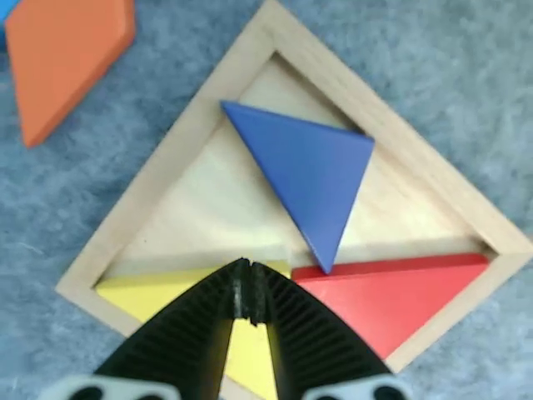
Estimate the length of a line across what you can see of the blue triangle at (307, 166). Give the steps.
Physical span ≈ 3.2 cm
Endpoints: (273, 188), (360, 134)
Span in the image = √((360 - 273)² + (188 - 134)²) = 102 px
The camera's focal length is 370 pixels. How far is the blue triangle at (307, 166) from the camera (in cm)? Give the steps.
Depth = focal length · physical span / span in the image = 370 · 3.2 / 102 = 11.6 cm
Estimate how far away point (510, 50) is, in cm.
11.7
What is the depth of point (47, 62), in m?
0.108
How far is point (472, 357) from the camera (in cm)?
15.3
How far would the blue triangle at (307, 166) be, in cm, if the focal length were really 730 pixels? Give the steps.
Depth = focal length · physical span / span in the image = 730 · 3.2 / 102 = 22.9 cm
